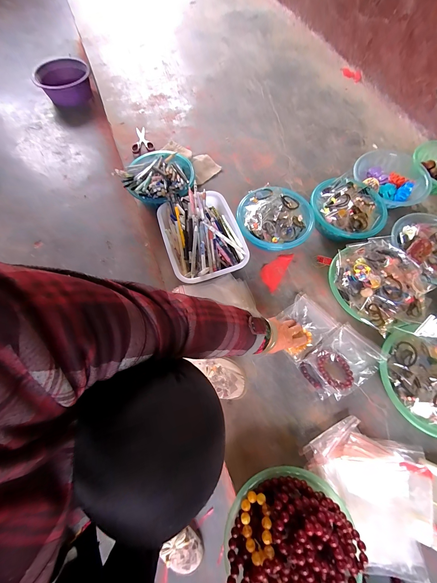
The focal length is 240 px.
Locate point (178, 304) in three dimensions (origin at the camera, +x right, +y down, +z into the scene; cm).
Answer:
(-4.8, 1.6, 28.7)

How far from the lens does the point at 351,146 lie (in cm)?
94.1

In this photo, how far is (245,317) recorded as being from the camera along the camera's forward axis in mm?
433

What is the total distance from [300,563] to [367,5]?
5.978 feet

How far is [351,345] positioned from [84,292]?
2.060 ft

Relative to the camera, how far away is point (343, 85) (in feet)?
3.798

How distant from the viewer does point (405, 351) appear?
56.4 centimetres

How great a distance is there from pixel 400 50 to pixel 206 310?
141.3 cm

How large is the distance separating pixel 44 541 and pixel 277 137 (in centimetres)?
117.1

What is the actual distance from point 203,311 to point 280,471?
0.386m

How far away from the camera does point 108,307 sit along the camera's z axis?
205 mm

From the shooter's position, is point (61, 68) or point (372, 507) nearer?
point (372, 507)

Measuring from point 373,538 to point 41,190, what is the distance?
1.662m

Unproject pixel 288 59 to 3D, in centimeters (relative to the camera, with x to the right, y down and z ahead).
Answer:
(34.2, -112.6, 115.6)

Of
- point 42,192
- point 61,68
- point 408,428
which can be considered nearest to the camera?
point 408,428

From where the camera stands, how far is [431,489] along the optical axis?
49.4cm

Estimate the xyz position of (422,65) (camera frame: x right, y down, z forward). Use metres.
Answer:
(0.779, -0.862, 0.908)

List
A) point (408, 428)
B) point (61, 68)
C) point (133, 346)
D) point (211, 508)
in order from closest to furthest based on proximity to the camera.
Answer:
point (133, 346) < point (408, 428) < point (211, 508) < point (61, 68)

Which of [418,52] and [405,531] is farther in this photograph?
[418,52]

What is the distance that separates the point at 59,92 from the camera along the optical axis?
4.426 ft

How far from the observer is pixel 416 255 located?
2.143 ft

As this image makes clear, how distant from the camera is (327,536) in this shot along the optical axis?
15.44 inches

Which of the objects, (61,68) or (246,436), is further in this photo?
(61,68)
